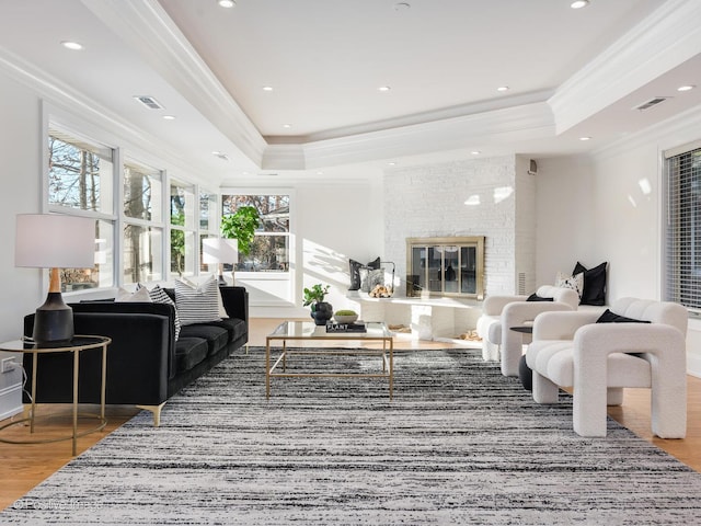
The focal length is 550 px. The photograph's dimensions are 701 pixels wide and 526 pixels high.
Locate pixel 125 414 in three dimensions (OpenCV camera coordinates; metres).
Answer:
(-1.50, 1.01, 3.66)

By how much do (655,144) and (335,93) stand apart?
335 cm

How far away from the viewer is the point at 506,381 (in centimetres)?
461

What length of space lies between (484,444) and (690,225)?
11.7 ft

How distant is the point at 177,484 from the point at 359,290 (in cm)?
561

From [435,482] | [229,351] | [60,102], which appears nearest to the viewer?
[435,482]

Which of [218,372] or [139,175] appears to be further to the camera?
[139,175]

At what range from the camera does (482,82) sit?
17.3 feet

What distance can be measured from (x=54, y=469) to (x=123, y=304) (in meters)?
1.23

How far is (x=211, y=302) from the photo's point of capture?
5180 millimetres

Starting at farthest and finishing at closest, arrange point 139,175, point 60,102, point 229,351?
point 139,175
point 229,351
point 60,102

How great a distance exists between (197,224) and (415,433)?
5875 mm

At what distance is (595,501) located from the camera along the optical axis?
2.33m

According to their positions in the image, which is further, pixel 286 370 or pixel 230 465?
pixel 286 370

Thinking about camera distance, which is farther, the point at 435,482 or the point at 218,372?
the point at 218,372

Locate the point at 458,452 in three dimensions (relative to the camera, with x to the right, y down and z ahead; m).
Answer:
(0.58, 1.01, 2.95)

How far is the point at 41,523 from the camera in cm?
212

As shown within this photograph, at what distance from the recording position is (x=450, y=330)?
23.3 feet

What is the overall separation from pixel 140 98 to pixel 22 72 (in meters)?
0.92

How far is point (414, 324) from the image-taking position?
7.07 m

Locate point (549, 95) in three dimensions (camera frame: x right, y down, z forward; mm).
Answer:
(2039, -1714, 5641)

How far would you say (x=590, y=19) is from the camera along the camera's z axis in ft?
12.6

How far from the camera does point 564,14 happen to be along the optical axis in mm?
3758
